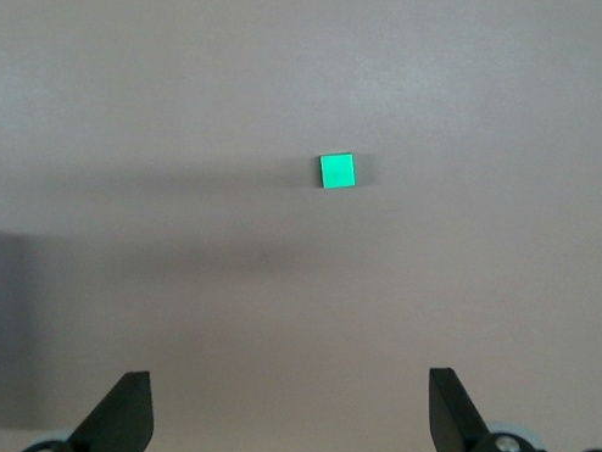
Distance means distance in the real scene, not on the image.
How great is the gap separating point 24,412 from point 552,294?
704 mm

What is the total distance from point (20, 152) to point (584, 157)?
2.211 feet

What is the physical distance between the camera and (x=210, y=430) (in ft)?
2.105

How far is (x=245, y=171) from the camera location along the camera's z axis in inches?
22.21

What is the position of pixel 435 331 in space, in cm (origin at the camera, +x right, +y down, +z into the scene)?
(17.1, 13.4, 59.5)

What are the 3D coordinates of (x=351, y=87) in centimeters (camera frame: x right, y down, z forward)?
(5.9, -16.1, 53.7)

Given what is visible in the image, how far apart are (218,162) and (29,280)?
287 mm

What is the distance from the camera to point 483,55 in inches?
20.49

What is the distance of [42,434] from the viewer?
655mm

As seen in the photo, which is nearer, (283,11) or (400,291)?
(283,11)

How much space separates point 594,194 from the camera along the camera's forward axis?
54.7 cm

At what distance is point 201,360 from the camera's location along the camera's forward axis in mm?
620

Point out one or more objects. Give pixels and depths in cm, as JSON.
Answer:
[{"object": "green cube", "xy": [338, 171], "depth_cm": 52.5}]

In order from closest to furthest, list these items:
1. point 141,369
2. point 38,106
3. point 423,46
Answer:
point 423,46, point 38,106, point 141,369

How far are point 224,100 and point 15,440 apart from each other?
0.537 meters

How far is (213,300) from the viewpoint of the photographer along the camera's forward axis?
60.1 cm

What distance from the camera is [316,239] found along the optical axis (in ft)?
1.895

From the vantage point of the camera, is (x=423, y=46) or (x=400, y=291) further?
(x=400, y=291)
